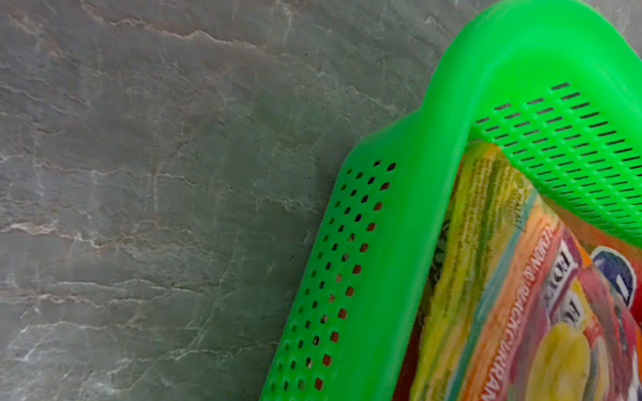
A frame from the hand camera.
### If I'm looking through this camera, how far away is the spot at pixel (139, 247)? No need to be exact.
18 centimeters

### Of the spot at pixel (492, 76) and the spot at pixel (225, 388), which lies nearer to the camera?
the spot at pixel (492, 76)

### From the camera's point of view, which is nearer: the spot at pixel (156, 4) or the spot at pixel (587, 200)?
the spot at pixel (156, 4)

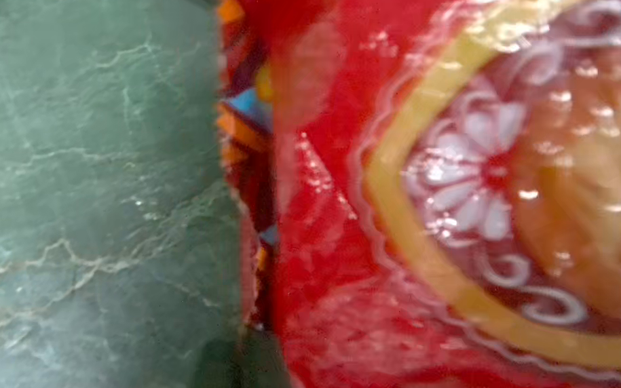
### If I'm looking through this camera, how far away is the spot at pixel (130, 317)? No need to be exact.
10 centimeters

